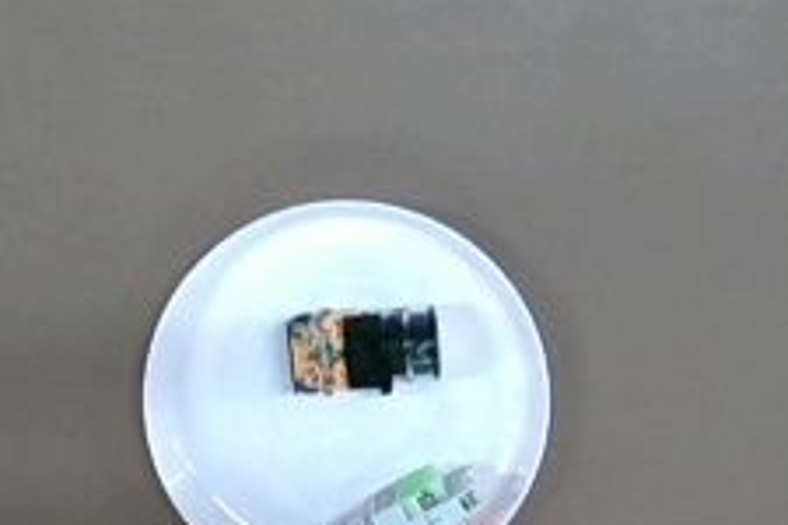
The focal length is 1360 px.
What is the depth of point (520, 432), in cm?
62.7
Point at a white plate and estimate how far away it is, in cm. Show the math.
Location: (264, 463)
Edge pixels: (145, 399), (548, 399)
Size in the image = 548 − 145 = 403 px
Actual size ≈ 18.5 cm
Depth = focal length × actual size / size in the image = 1360 × 18.5 / 403 = 62.4 cm
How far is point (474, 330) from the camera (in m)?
0.626
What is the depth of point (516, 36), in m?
0.614
